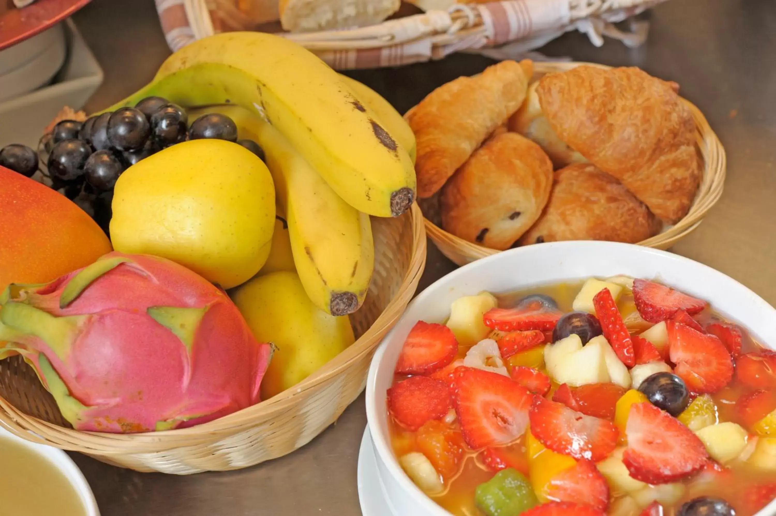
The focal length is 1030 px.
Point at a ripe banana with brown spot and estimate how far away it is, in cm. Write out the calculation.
Pixel: (296, 111)
Endpoints: (186, 46), (414, 183)
Size in the image = √((414 - 186)² + (183 - 46)²) = 266 px
True size ≈ 13.0 cm
Depth = focal length × true size / size in the image = 1030 × 13.0 / 266 = 50.3 cm
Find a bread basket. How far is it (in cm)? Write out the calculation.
Pixel: (656, 241)
Endpoints: (427, 234), (725, 162)
Size in the image = √((725 - 427)² + (234 - 162)²) = 307 px
True size ≈ 17.3 cm
Depth = focal length × true size / size in the image = 1030 × 17.3 / 307 = 58.0 cm
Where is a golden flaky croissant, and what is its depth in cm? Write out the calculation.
Pixel: (628, 132)
Endpoints: (555, 73), (696, 189)
Size in the image = √((696 - 555)² + (189 - 73)²) = 183 px
True size ≈ 10.4 cm
Depth = focal length × true size / size in the image = 1030 × 10.4 / 183 = 58.5 cm
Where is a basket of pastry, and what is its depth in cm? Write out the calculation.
Pixel: (561, 158)
Endpoints: (417, 160), (724, 156)
Size in the image = √((724 - 417)² + (160 - 156)²) = 307 px
True size ≈ 17.5 cm
Depth = focal length × true size / size in the image = 1030 × 17.5 / 307 = 58.7 cm
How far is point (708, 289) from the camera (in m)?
0.51
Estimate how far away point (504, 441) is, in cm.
45.5
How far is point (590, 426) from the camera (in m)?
0.45
